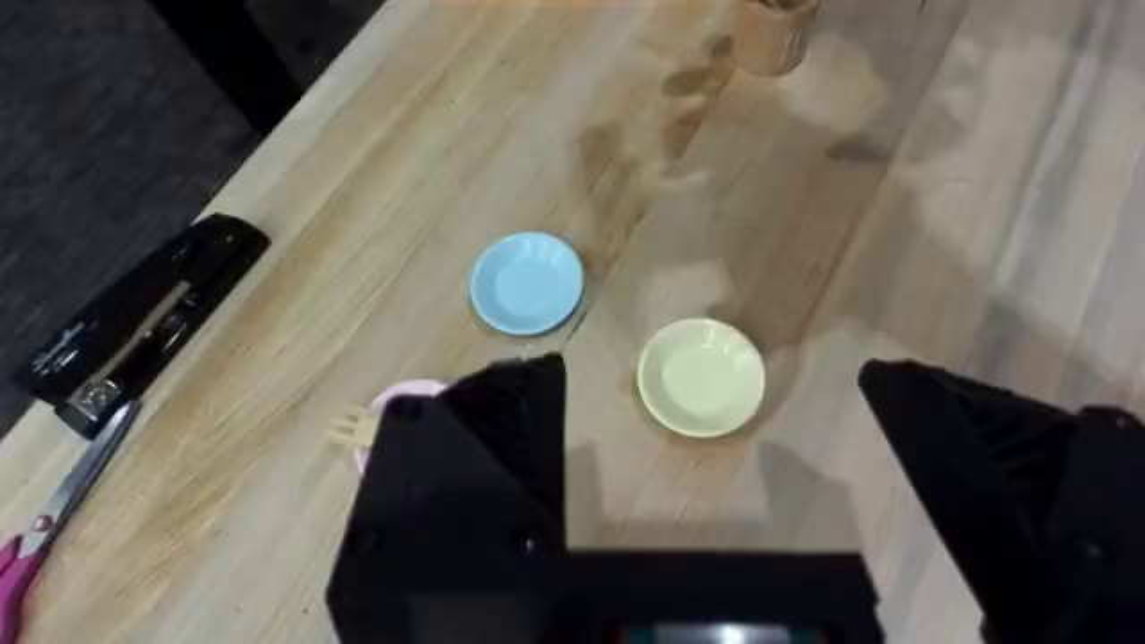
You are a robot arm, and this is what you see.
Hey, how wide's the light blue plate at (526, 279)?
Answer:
I'd put it at 78 millimeters.
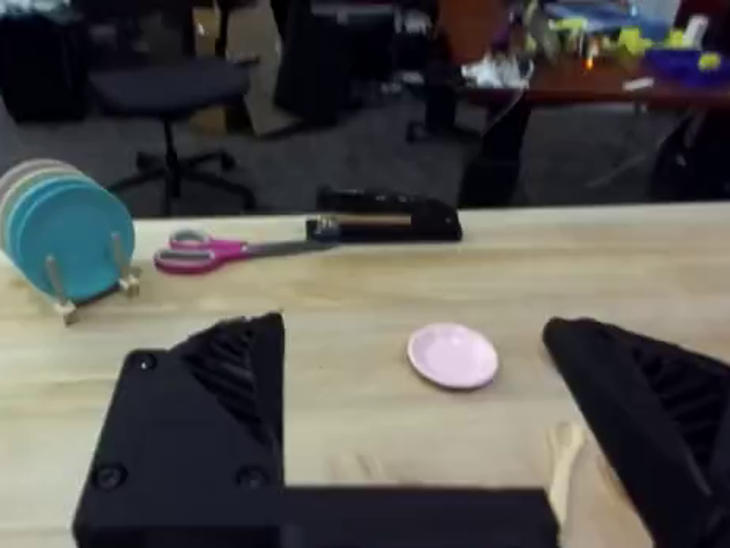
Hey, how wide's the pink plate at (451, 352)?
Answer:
I'd put it at 78 millimeters.
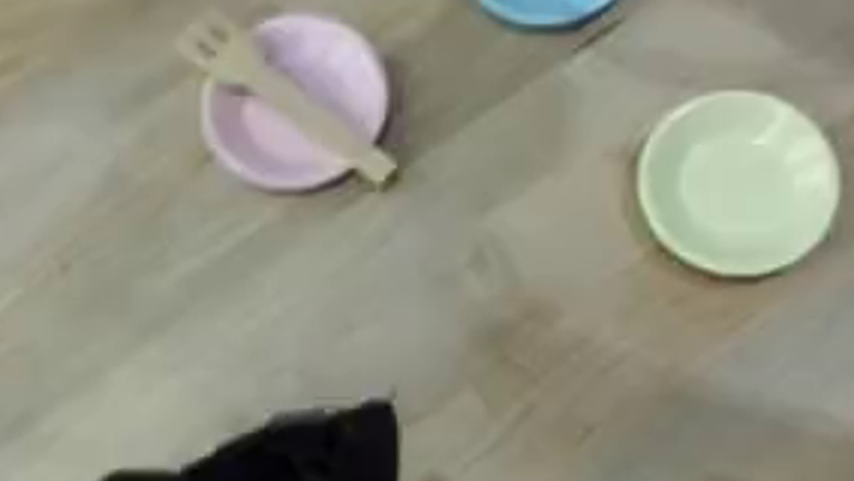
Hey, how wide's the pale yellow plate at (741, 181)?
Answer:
I'd put it at 80 millimeters.
